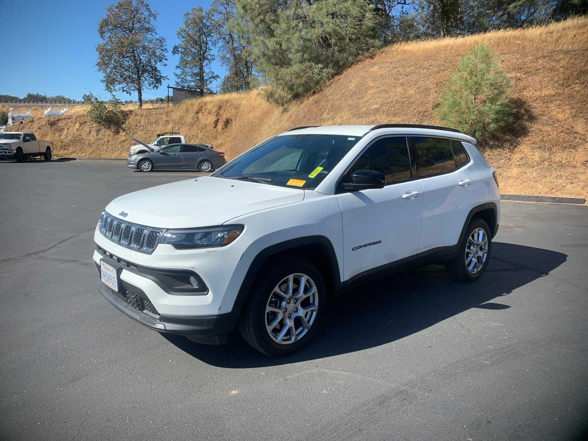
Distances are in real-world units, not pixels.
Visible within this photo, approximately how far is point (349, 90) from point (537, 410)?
22168 millimetres

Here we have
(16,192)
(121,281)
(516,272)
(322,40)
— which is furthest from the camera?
(322,40)

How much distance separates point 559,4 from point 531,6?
233 centimetres

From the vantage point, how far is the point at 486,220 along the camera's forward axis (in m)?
5.56

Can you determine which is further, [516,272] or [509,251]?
[509,251]

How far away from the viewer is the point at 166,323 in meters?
3.09

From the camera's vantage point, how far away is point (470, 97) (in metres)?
16.2

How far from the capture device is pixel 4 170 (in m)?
21.1

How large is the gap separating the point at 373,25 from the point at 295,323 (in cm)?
2472

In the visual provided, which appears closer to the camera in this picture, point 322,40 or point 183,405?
point 183,405

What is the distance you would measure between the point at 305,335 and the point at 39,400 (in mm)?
1954

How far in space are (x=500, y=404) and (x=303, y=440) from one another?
53.9 inches

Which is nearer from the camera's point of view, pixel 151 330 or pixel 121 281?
pixel 121 281

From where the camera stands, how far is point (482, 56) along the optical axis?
54.5 feet

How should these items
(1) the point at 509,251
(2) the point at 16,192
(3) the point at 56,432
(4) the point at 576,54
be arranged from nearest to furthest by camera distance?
(3) the point at 56,432
(1) the point at 509,251
(2) the point at 16,192
(4) the point at 576,54

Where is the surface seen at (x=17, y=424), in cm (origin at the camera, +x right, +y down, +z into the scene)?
(-172, 127, 270)

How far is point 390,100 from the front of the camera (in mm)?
20844

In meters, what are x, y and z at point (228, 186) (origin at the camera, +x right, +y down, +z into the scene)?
(-0.61, -0.32, 4.01)

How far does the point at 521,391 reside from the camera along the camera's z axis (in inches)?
120

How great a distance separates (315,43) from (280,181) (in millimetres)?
23050

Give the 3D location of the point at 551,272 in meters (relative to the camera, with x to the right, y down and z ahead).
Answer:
(3.44, 0.69, 5.79)

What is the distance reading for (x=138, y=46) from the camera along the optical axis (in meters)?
39.3

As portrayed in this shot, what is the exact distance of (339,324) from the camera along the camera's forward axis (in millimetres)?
4145
